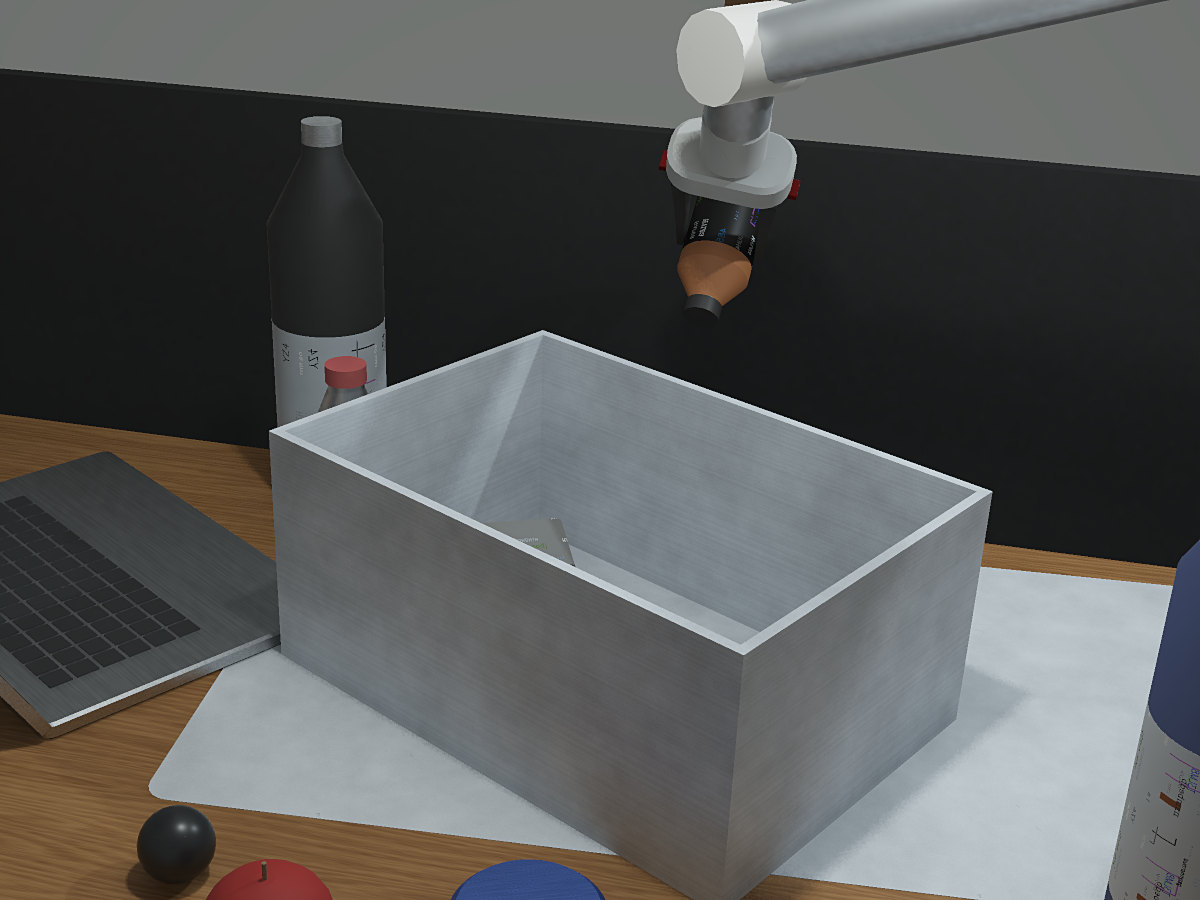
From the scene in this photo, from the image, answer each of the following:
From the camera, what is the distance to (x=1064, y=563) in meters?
1.267

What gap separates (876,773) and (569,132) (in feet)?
2.315

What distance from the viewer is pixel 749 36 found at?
108.0 cm

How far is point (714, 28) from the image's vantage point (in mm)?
1089

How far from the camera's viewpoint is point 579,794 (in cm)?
93.6

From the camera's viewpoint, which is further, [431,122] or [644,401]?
[431,122]

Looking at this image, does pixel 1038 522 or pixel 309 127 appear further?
pixel 1038 522

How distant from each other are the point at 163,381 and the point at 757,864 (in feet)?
3.221

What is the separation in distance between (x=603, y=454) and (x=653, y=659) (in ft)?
1.183

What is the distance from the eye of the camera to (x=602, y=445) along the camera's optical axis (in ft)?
3.933

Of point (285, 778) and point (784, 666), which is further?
point (285, 778)

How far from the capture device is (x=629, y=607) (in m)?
0.858

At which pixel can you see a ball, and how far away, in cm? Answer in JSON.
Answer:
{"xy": [176, 844], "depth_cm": 87.1}

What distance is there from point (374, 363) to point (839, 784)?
51.5cm

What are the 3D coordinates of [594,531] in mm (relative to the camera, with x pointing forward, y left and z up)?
(1233, 4, -63)

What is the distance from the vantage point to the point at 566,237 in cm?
150.2

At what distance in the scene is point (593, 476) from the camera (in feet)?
3.988

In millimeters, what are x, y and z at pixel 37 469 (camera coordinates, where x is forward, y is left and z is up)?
(1348, 474, -16)
